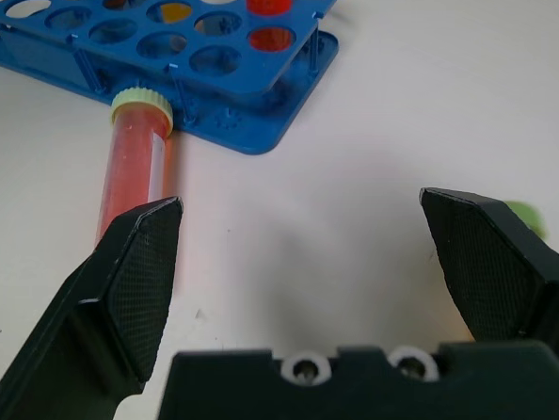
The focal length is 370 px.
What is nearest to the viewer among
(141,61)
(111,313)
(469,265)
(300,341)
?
(111,313)

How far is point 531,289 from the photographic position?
0.06 meters

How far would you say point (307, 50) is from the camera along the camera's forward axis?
25.3 centimetres

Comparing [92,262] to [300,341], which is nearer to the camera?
[92,262]

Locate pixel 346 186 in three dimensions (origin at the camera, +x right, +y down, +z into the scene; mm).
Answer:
(37, -13, 205)

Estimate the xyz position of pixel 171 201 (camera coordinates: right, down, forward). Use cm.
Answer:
(-2.8, -0.2, 9.6)

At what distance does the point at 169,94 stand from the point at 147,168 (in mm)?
68

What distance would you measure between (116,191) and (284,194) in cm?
8.5

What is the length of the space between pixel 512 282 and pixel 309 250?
0.12 m

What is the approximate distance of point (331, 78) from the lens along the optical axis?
0.26 meters

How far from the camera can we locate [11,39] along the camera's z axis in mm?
233

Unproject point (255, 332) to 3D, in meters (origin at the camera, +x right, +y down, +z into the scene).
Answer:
(-0.010, 0.053, 0.161)

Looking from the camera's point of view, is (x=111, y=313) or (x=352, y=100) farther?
(x=352, y=100)

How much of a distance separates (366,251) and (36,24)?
0.23 metres

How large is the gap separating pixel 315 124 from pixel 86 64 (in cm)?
14.6

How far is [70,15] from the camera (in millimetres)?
232

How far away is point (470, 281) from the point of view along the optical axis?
0.266 ft

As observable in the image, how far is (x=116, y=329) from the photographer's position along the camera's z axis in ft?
0.20

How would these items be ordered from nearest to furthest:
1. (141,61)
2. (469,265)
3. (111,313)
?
(111,313), (469,265), (141,61)

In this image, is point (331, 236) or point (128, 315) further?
point (331, 236)

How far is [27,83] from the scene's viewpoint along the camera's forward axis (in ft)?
0.82

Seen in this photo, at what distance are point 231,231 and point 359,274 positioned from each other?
0.07m

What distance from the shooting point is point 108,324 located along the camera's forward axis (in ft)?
0.20
